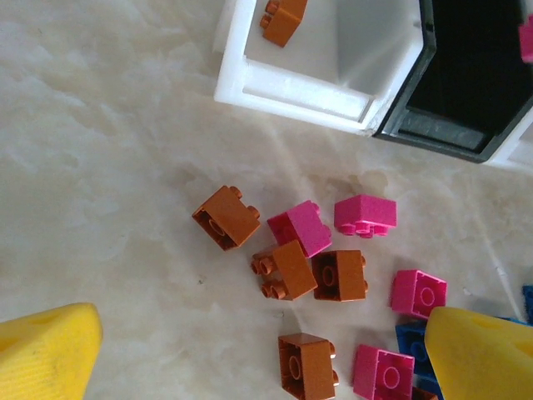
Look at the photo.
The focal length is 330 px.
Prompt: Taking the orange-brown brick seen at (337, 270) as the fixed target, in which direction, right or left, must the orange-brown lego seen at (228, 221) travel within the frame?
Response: Right.

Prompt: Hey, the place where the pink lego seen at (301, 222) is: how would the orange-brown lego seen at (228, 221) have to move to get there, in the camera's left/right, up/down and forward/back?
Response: Right 4.3 cm, then down 0.2 cm, then forward 1.7 cm.

